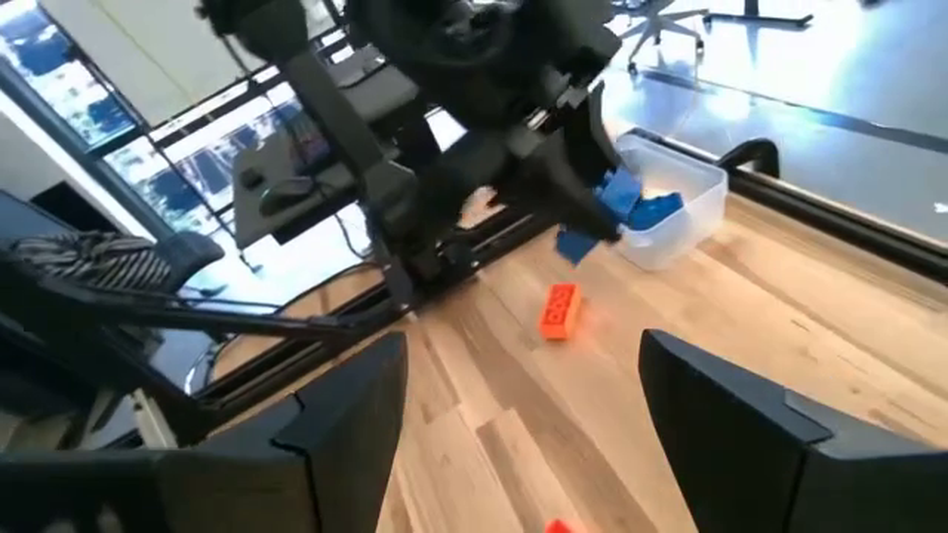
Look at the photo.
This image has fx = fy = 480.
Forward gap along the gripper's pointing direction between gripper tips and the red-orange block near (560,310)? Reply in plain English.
For the fingertips to be even with the red-orange block near (560,310), the arm must advance 38.0 cm.

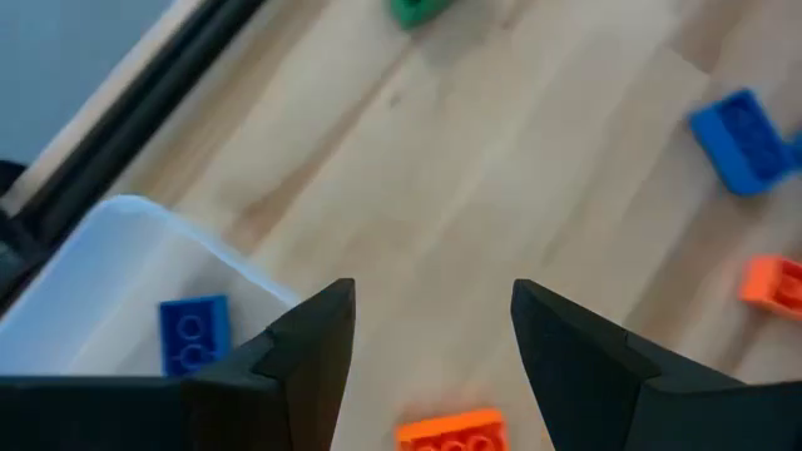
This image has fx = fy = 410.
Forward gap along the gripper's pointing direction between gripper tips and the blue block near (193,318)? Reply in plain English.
For the fingertips to be even with the blue block near (193,318), the arm must advance 9.6 cm.

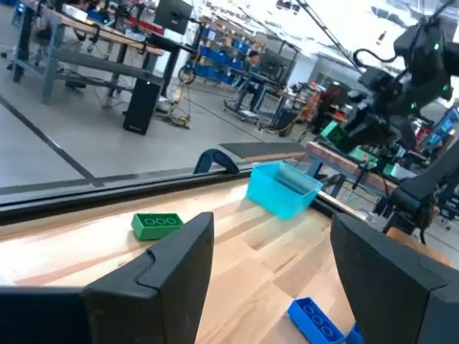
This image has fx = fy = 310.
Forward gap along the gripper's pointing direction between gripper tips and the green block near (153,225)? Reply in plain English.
For the fingertips to be even with the green block near (153,225), the arm must advance 25.9 cm.

